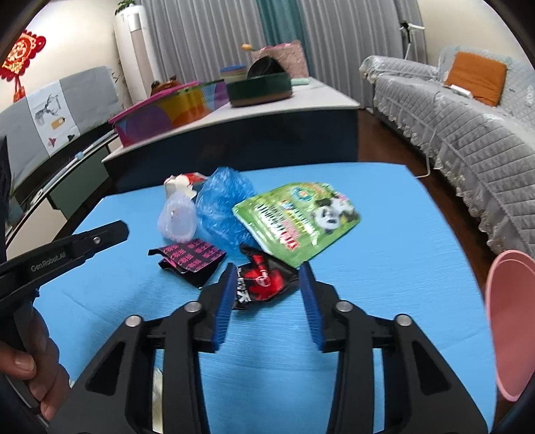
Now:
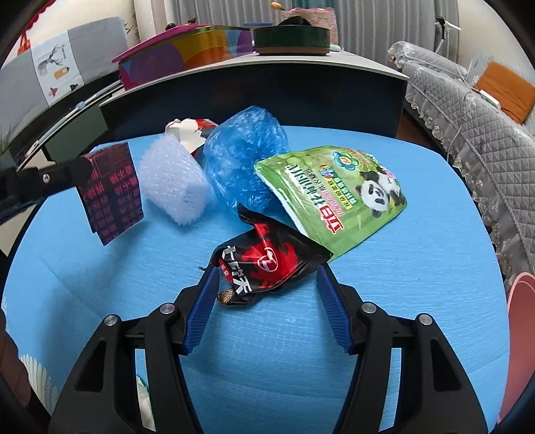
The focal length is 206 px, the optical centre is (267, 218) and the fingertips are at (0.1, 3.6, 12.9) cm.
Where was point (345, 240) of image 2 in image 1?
[302, 254]
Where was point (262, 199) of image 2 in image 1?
[249, 235]
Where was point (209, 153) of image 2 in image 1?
[201, 213]
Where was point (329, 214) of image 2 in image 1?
[288, 237]
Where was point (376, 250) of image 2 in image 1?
[330, 259]
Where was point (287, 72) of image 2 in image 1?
[255, 124]
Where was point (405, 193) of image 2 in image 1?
[358, 210]
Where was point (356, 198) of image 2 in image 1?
[311, 222]
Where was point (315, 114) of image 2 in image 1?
[286, 154]
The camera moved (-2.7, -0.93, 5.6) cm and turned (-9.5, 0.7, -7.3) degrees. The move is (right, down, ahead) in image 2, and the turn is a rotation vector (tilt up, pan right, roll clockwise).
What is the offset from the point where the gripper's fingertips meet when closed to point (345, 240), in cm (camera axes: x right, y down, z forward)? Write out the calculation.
In image 1: (302, 254)
Lens distortion: small
With the camera's turn undone = (302, 254) rotated by (9.5, -0.7, 7.3) degrees = (296, 223)
Disparity in x = 296 - 345 = -49 px
Pixels from centre = 296 - 267 = 29 px
Depth = (focal length · move right - pixels from centre · move ahead) / disparity = (206 · (-2.7) - 29 · 5.6) / (-49) = (-556.2 - 162.4) / (-49) = -718.6 / (-49) = 14.7 cm
Right of the camera ≈ 5.9 cm
Down from the camera ≈ 1.6 cm
Offset = (right, down, depth) - fingertips = (5.9, 1.6, 14.7) - (0.1, 3.6, 12.9) = (5.8, -2.0, 1.8) cm
Between the fingers? no
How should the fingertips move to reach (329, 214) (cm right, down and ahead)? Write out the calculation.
In image 1: (288, 237)
Lens distortion: small
With the camera's turn undone = (288, 237) rotated by (9.5, -0.7, 7.3) degrees = (285, 205)
Disparity in x = 285 - 329 = -44 px
Pixels from centre = 285 - 267 = 18 px
Depth = (focal length · move right - pixels from centre · move ahead) / disparity = (206 · (-2.7) - 18 · 5.6) / (-44) = (-556.2 - 100.8) / (-44) = -657 / (-44) = 14.9 cm
Right of the camera ≈ 4.7 cm
Down from the camera ≈ -0.4 cm
Offset = (right, down, depth) - fingertips = (4.7, -0.4, 14.9) - (0.1, 3.6, 12.9) = (4.6, -4.0, 2.0) cm
Between the fingers? no
